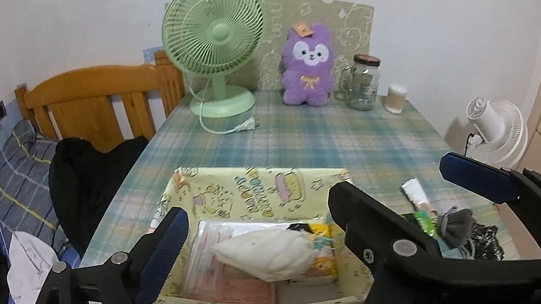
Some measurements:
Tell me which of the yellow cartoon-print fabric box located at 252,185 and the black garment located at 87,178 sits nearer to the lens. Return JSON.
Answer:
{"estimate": "yellow cartoon-print fabric box"}
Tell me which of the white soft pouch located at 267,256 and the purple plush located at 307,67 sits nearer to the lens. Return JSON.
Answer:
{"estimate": "white soft pouch"}
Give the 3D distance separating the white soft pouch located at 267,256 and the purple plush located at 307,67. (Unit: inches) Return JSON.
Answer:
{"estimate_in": 18.9}
